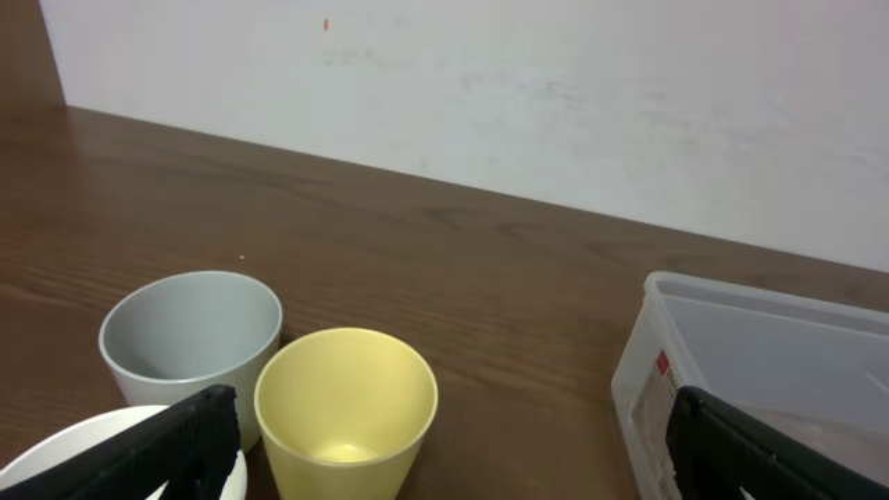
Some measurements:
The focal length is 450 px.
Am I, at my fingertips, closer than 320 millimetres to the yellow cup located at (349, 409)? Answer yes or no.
Yes.
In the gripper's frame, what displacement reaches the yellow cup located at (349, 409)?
53 millimetres to the left, 112 millimetres down and 110 millimetres forward.
